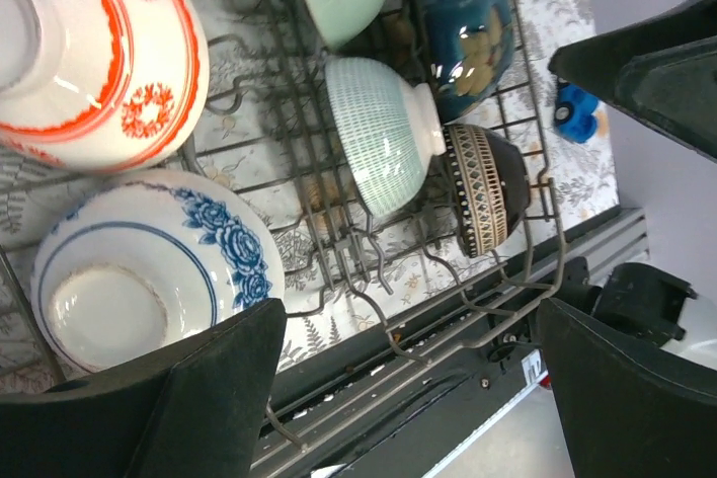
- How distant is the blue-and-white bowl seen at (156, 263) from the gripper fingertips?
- 4.5 in
